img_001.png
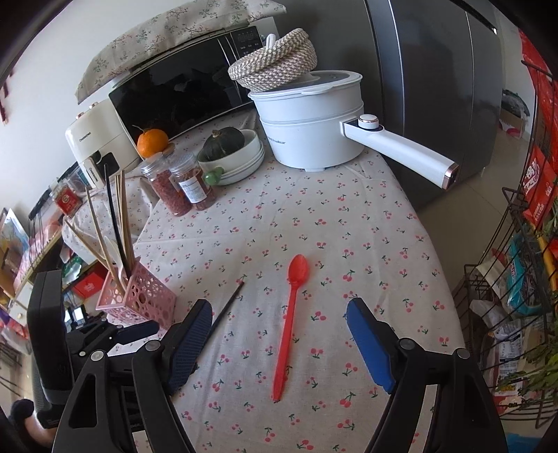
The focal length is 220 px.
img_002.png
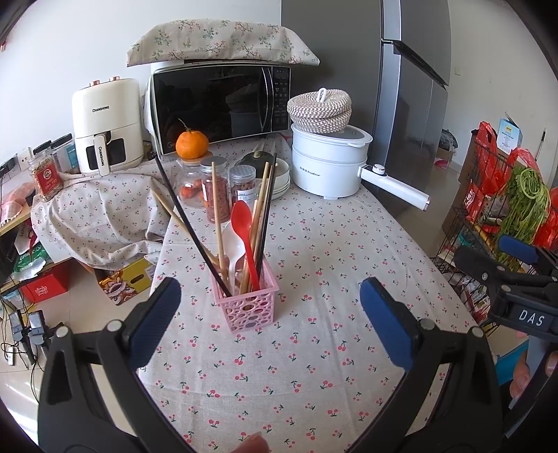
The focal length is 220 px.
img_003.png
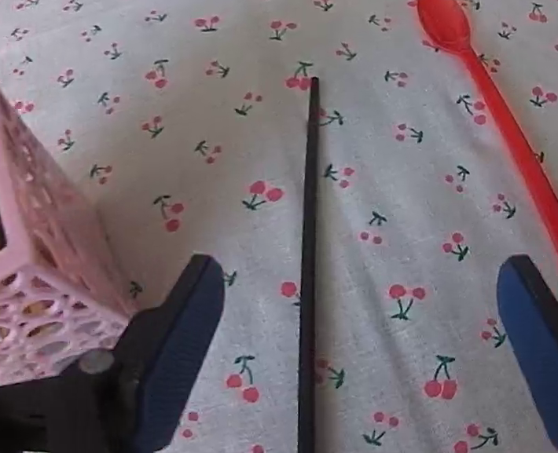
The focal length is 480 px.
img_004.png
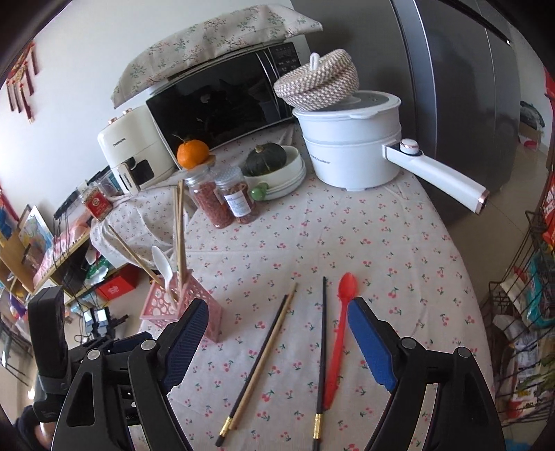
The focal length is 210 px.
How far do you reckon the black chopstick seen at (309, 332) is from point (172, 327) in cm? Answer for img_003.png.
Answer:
They're about 9.7 cm apart.
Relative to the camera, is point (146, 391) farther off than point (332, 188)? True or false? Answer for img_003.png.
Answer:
false
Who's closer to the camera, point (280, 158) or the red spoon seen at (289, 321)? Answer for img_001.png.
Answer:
That's the red spoon seen at (289, 321).
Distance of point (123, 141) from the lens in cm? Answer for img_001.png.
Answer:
About 50.5 cm.
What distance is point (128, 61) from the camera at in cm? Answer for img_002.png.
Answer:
That's 30.0 cm.
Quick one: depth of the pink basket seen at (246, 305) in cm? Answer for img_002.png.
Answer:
The depth is 25.0 cm.
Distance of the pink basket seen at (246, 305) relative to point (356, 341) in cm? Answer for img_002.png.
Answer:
My estimate is 18.0 cm.
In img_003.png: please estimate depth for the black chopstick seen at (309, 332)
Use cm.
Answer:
It's roughly 18.2 cm from the lens.
